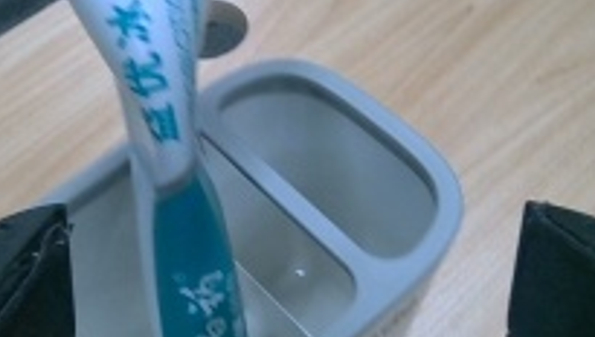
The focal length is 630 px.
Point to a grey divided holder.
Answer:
(401, 251)

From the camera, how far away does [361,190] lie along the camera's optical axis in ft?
0.616

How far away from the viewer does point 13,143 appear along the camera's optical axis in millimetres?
307

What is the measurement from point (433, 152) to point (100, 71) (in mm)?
230

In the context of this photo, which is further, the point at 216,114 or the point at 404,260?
the point at 216,114

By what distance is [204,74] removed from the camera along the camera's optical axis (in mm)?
338

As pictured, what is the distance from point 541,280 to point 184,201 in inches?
3.01

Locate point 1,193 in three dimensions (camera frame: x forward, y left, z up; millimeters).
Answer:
(289, 143, -12)

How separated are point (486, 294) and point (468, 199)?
4.7cm

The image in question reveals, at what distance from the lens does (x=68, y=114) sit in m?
0.319

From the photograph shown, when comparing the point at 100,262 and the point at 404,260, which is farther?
the point at 100,262

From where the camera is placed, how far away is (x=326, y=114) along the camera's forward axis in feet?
0.601

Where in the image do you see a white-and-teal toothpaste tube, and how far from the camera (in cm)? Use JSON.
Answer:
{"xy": [172, 106], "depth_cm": 12.4}

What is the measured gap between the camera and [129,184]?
16.7 centimetres

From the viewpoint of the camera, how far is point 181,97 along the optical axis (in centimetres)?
12.5

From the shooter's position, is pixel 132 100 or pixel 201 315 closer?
pixel 132 100

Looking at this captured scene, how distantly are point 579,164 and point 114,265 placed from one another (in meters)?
0.222

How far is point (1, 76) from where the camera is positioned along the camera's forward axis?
13.17 inches

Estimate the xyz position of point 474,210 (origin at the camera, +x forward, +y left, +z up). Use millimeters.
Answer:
(289, -77, -19)
